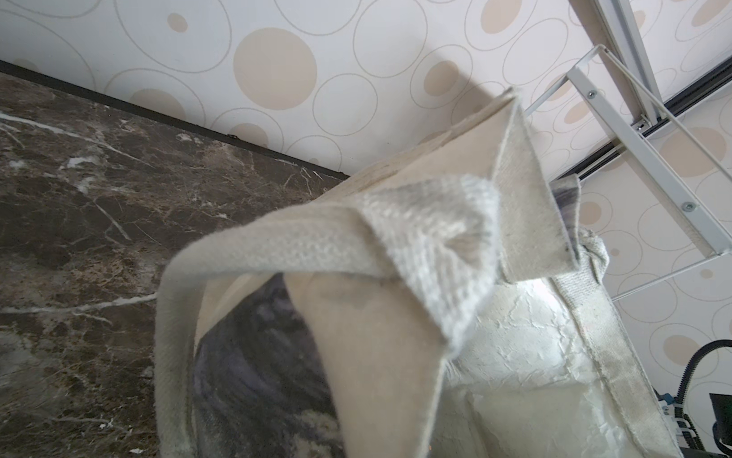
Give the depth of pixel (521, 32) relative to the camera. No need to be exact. 44 centimetres.
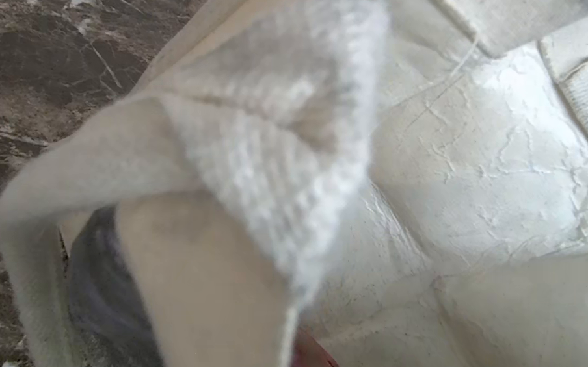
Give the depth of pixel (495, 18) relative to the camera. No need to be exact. 12 centimetres.
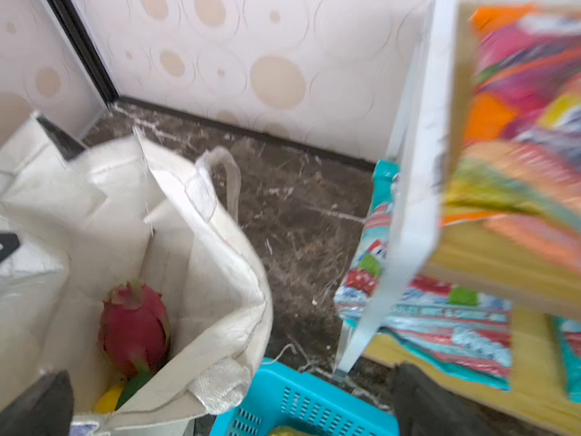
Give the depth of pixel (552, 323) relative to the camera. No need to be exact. 32 centimetres.
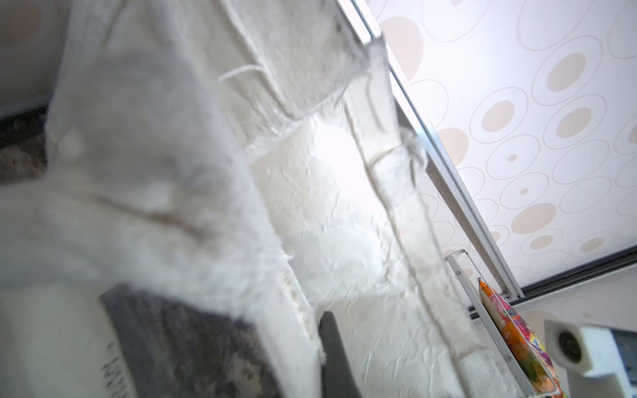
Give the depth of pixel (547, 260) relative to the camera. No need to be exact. 67 centimetres.
